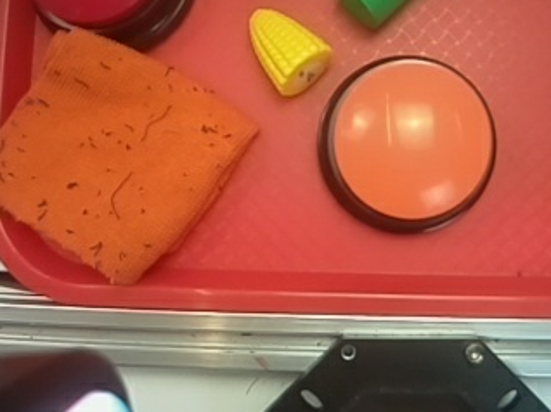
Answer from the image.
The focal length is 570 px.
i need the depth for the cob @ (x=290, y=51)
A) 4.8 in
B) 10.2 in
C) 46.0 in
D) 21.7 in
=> B
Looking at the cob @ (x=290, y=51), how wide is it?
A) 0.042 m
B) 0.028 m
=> B
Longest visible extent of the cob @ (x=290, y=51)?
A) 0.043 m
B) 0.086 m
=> A
